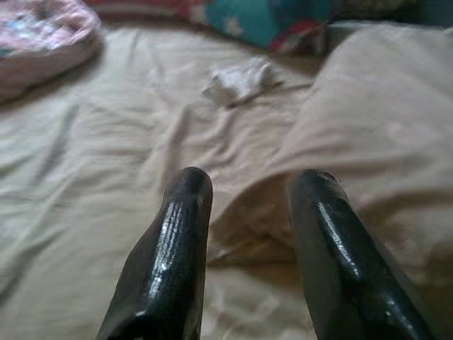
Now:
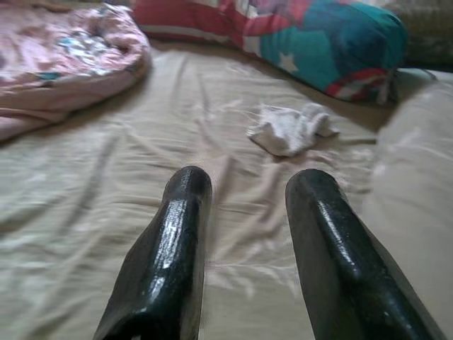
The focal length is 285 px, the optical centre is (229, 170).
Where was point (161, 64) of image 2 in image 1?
[113, 40]
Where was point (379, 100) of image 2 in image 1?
[315, 52]
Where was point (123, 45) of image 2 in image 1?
[71, 24]
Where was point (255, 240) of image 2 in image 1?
[212, 169]
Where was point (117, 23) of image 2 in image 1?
[62, 4]
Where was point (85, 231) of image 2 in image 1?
[57, 180]
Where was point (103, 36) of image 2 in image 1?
[50, 18]
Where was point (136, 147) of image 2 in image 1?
[97, 111]
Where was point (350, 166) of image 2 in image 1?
[293, 107]
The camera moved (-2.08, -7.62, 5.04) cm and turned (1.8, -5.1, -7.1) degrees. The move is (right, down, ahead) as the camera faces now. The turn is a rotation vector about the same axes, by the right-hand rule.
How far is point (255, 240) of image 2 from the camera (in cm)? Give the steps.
In image 1: (212, 169)
Lens distortion: small
With the camera's turn undone = (212, 169) rotated by (-1.8, 5.1, 7.1) degrees = (237, 177)
Shift in y = 177 - 240 = -63 px
Pixels from centre = 177 - 170 = 7 px
Depth = (focal length · move down - pixels from centre · move ahead) / shift = (285 · (-7.62) - 7 · 5.04) / (-63) = (-2171.7 - 35.28) / (-63) = -2206.98 / (-63) = 35.0 cm
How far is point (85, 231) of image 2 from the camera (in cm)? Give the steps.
In image 1: (57, 180)
Lens distortion: small
With the camera's turn undone = (57, 180) rotated by (-1.8, 5.1, 7.1) degrees = (89, 169)
Shift in y = 169 - 231 = -62 px
Pixels from centre = 169 - 170 = -1 px
Depth = (focal length · move down - pixels from centre · move ahead) / shift = (285 · (-7.62) - (-1) · 5.04) / (-62) = (-2171.7 - (-5.04)) / (-62) = -2166.66 / (-62) = 34.9 cm
